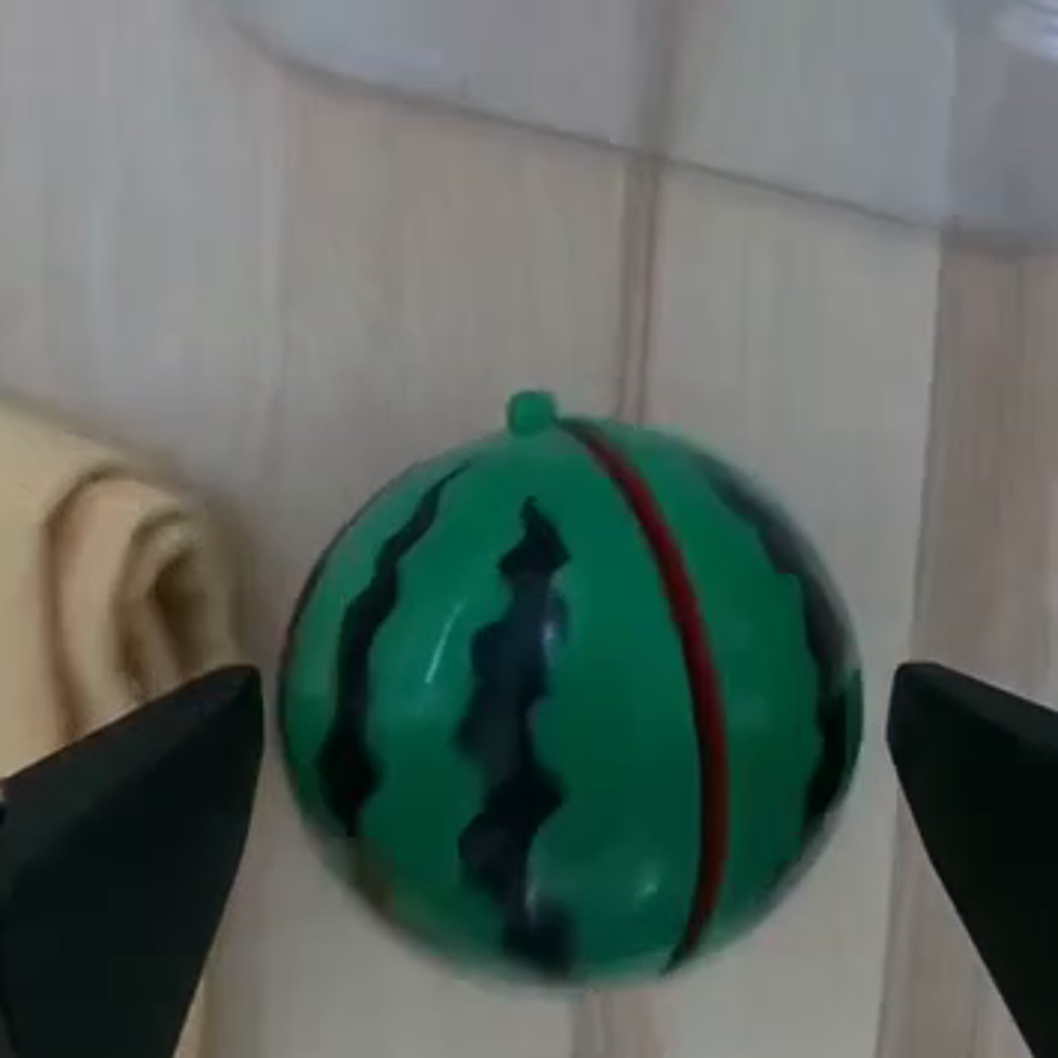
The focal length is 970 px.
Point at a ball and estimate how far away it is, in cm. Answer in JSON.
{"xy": [572, 673], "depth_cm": 8.5}
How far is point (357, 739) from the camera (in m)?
0.09
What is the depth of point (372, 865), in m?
0.09
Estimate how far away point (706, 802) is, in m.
0.09
